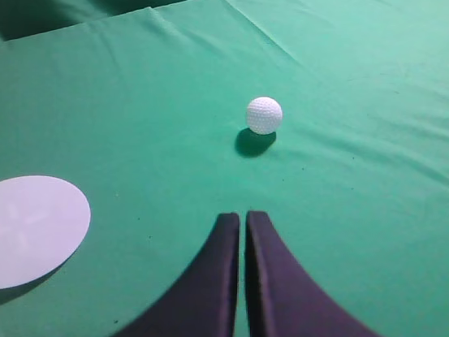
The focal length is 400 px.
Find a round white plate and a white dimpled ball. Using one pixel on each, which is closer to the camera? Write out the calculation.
Round white plate: at (34, 219), depth ≈ 35.6 cm
White dimpled ball: at (265, 110), depth ≈ 41.1 cm
Compare the depths: 35.6 < 41.1
Closer to the camera: round white plate
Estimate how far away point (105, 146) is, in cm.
43.6
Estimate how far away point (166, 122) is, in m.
0.464
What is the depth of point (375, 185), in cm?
37.4
